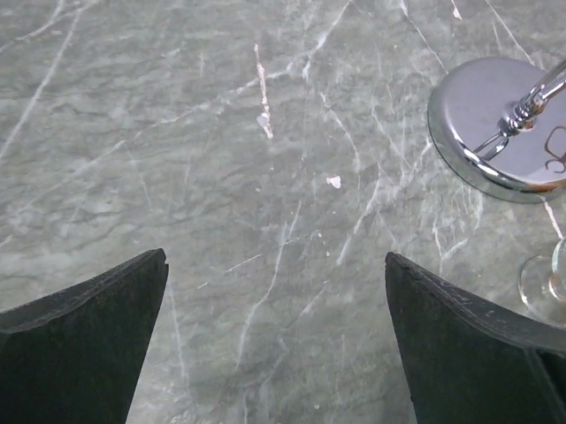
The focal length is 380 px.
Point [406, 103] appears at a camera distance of 13.8 inches.
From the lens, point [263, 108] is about 13.2 inches away.
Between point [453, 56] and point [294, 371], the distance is 13.2 inches.
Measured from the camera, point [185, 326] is 10.2 inches away.
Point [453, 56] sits 14.9 inches from the camera.
